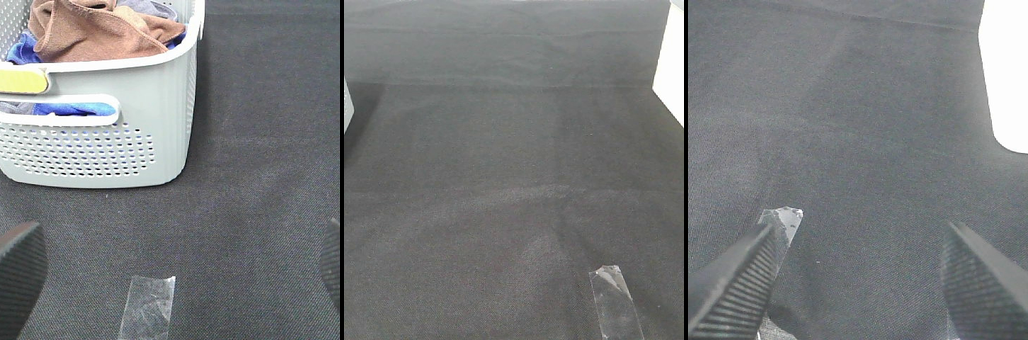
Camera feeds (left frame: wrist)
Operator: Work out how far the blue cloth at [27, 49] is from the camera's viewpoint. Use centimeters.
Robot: 49.4 cm.
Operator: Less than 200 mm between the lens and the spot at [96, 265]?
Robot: Nope.
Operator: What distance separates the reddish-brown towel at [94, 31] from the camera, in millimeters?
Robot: 457 mm.
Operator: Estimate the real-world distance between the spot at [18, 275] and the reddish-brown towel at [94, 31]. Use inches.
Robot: 16.3 in.
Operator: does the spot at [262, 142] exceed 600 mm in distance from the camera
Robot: Nope.
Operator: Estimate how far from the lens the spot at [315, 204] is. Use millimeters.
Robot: 404 mm.
